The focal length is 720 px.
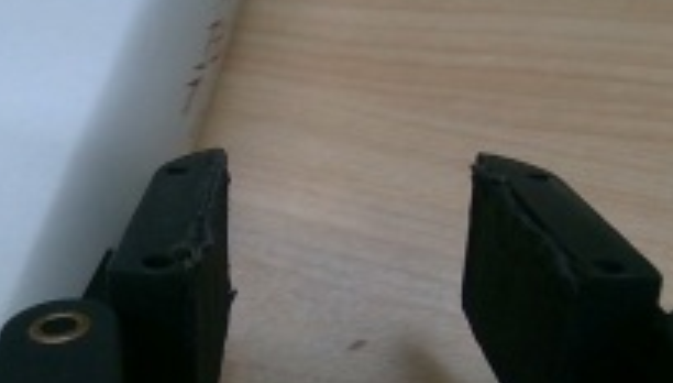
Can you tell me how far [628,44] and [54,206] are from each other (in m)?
0.131

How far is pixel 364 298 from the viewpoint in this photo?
12.5cm

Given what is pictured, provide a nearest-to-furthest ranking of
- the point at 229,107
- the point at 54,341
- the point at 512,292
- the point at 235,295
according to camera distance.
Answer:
the point at 54,341
the point at 512,292
the point at 235,295
the point at 229,107

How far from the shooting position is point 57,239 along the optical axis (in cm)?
8.6

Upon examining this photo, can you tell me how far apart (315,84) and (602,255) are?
87mm

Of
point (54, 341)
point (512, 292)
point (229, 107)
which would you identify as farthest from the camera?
point (229, 107)

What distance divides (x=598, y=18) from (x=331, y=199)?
8.0cm

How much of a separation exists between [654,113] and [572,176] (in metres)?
0.026

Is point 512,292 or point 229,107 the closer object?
point 512,292

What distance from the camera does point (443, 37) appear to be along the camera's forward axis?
16.0cm

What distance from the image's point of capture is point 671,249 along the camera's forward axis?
0.136m

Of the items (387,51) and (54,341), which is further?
(387,51)

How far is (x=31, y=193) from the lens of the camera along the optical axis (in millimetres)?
87

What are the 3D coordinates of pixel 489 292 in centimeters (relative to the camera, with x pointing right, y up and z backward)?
(1.9, -1.3, -9.2)

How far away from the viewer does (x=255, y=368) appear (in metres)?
0.117

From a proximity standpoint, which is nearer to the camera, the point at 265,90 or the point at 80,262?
the point at 80,262

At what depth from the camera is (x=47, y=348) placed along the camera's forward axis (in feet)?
0.204

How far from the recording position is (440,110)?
14.9cm

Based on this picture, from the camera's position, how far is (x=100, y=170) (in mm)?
93

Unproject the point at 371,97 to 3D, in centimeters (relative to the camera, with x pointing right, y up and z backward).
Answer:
(0.7, 1.9, -14.9)

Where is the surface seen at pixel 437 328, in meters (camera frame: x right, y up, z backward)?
(0.017, -0.023, -0.124)

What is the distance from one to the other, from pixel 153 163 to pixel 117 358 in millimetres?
39

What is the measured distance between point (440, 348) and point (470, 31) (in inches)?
2.95
